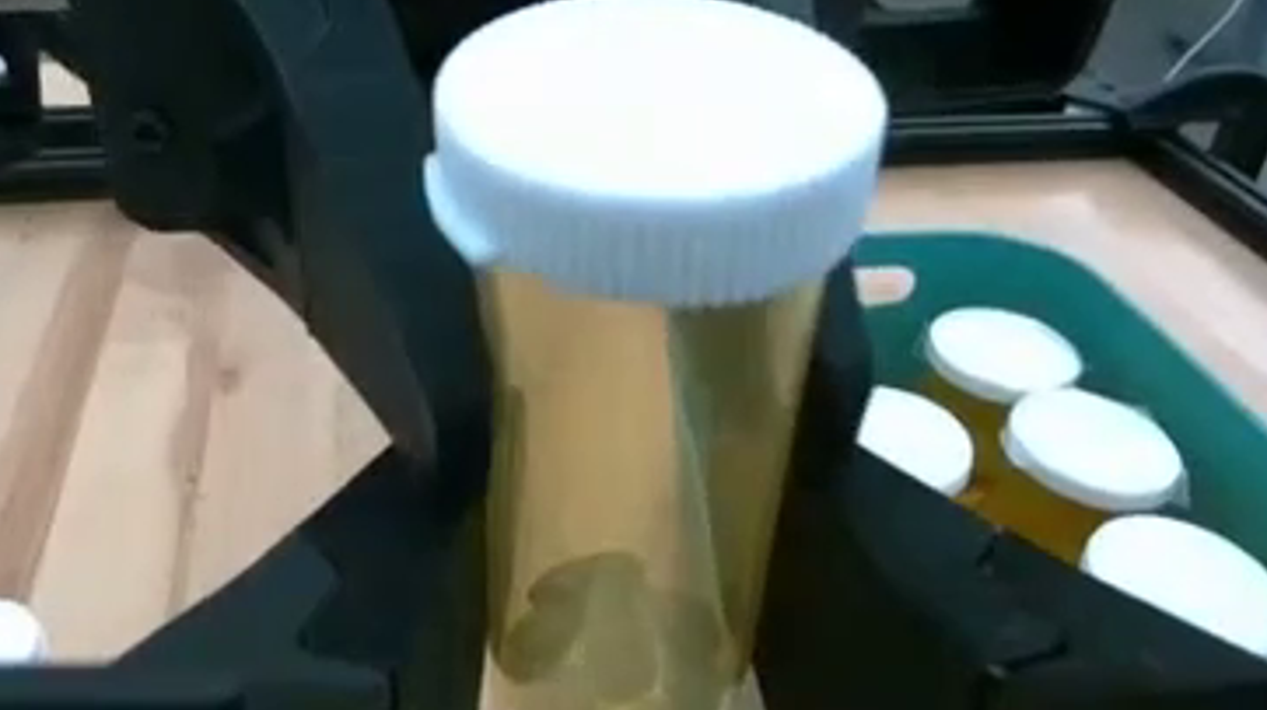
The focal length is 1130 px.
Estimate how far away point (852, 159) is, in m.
0.06
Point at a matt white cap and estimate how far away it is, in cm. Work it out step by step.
Location: (995, 351)
Endpoints: (925, 355), (1076, 355)
Span in pixels = 1076 - 925 = 151 px
Actual span: about 4.6 cm
Distance = focal length * actual span / span in pixels = 1130 * 4.6 / 151 = 34.4 cm
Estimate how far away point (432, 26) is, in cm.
14.5
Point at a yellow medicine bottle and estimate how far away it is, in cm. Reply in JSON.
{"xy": [1090, 456], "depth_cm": 30.8}
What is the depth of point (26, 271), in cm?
51.0
